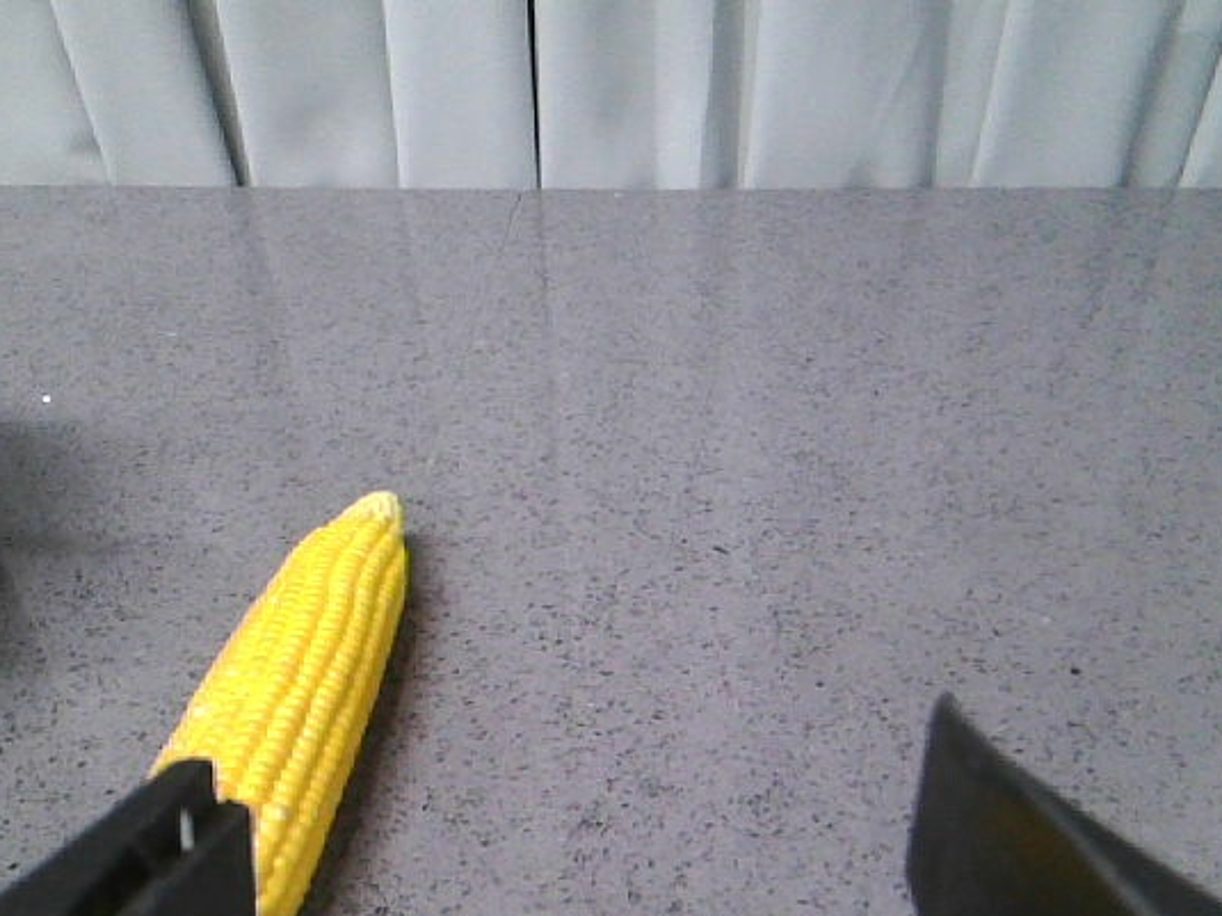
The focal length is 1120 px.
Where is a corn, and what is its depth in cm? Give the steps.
Pixel: (300, 700)
Endpoints: (205, 678), (364, 736)
Size in pixels = √((364 − 205)² + (736 − 678)²) = 169 px
Actual size ≈ 4.8 cm
Distance from the camera = focal length × actual size ÷ size in pixels = 1120 × 4.8 ÷ 169 = 31.8 cm
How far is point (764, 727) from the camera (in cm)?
35.8
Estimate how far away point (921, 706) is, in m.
0.363
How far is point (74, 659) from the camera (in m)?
0.394
